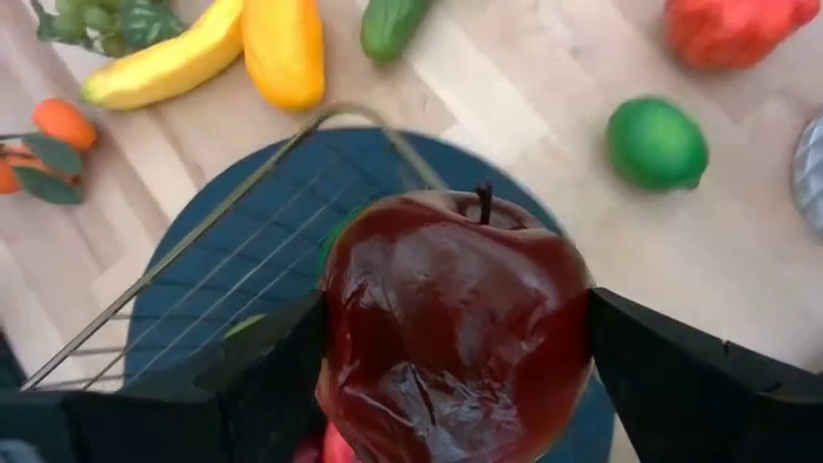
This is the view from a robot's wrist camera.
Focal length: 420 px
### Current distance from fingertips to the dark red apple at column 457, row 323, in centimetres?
1.8 cm

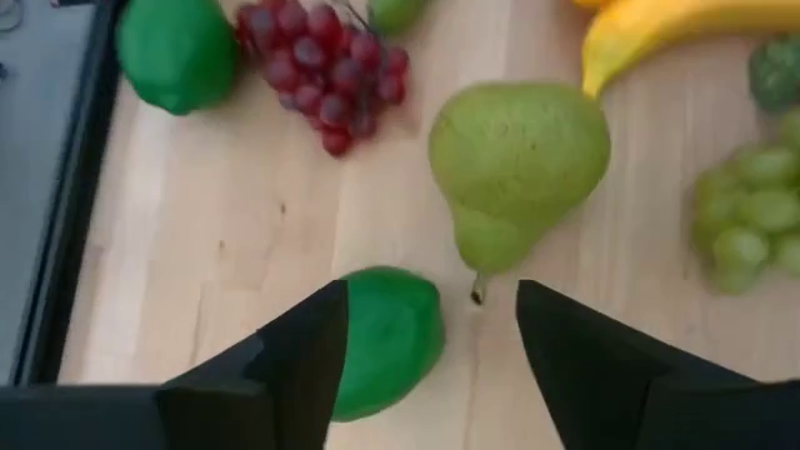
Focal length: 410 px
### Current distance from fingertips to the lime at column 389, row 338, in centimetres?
7.3 cm

